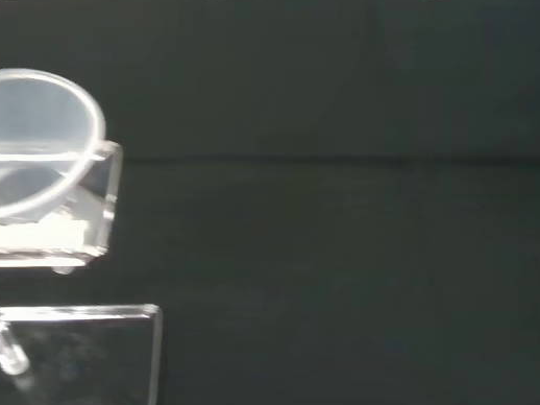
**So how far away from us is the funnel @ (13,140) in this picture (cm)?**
Maybe 33.3 centimeters.

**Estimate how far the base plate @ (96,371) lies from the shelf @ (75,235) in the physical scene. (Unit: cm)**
Just about 18.9 centimeters.

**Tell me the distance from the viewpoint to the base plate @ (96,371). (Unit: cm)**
The base plate @ (96,371) sits about 46.0 centimeters away.

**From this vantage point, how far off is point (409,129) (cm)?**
64.6 centimeters, roughly.

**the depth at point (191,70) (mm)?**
About 702 millimeters from the camera.

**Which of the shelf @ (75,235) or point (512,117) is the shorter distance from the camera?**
The shelf @ (75,235) is the nearer one.

